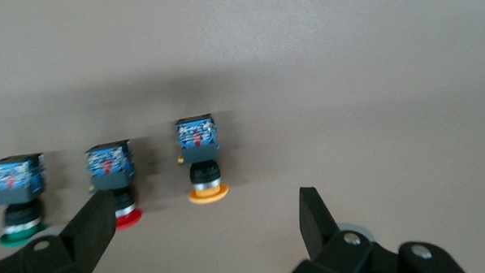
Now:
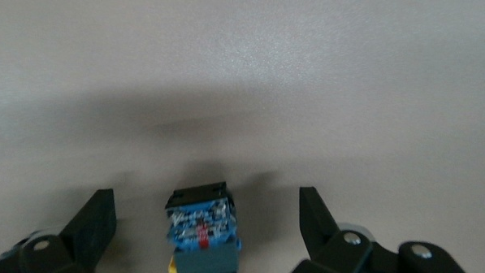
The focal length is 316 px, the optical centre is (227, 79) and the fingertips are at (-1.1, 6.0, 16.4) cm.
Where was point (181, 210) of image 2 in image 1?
[184, 126]
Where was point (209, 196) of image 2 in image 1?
[199, 118]
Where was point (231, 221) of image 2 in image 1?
[213, 132]
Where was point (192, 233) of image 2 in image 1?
[191, 138]
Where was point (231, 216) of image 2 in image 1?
[213, 129]
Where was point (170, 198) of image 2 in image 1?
[177, 121]
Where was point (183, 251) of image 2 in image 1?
[186, 148]
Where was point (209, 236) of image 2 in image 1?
[200, 139]
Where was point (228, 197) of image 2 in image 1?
[211, 119]
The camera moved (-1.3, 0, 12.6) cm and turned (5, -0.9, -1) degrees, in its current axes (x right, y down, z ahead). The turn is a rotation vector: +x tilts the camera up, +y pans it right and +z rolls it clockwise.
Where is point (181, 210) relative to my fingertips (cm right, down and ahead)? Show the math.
Match in image 1: (184, 126)
Lens distortion: small
Without the rotation = (184, 126) rotated by (-5, 0.9, 1) degrees = (187, 154)
Parallax in y = 154 - 210 = -56 px
Pixels from centre = 154 - 79 = 75 px
Depth = (focal length * move down - pixels from centre * move ahead) / parallax = (316 * 0 - 75 * 12.6) / (-56) = (0 - 945) / (-56) = -945 / (-56) = 16.9 cm
Right of the camera = (x - centre x) * depth / focal length = (181 - 227) * 16.9 / 316 = -2.5 cm
Down from the camera = (y - centre y) * depth / focal length = (210 - 79) * 16.9 / 316 = 7.0 cm
Offset = (right, down, depth) - fingertips = (-2.5, 7.0, 16.9) - (-1.1, 6.0, 16.4) = (-1.4, 1.0, 0.5) cm
Would closing now pinch that exact spot? maybe
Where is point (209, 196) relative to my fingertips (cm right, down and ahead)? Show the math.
Match in image 1: (199, 118)
Lens distortion: small
Without the rotation = (199, 118) rotated by (-5, 0.9, 1) degrees = (203, 146)
Parallax in y = 146 - 196 = -50 px
Pixels from centre = 146 - 79 = 67 px
Depth = (focal length * move down - pixels from centre * move ahead) / parallax = (316 * 0 - 67 * 12.6) / (-50) = (0 - 844.2) / (-50) = -844.2 / (-50) = 16.9 cm
Right of the camera = (x - centre x) * depth / focal length = (209 - 227) * 16.9 / 316 = -1.0 cm
Down from the camera = (y - centre y) * depth / focal length = (196 - 79) * 16.9 / 316 = 6.3 cm
Offset = (right, down, depth) - fingertips = (-1.0, 6.3, 16.9) - (-1.1, 6.0, 16.4) = (0.1, 0.3, 0.5) cm
Would closing now pinch that exact spot? yes
